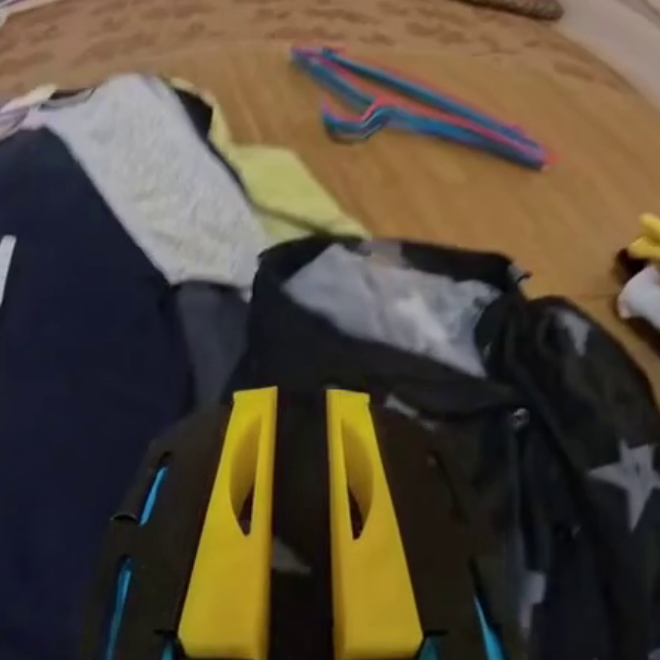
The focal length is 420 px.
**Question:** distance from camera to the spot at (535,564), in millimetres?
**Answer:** 232 mm

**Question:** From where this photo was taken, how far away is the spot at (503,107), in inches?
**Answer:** 28.9 in

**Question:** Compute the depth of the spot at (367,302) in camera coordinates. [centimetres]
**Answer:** 35.1 cm

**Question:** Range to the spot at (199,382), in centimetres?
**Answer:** 28.6 cm

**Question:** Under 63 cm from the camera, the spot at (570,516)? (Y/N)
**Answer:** Y

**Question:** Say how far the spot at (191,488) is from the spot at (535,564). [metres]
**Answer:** 0.258 m

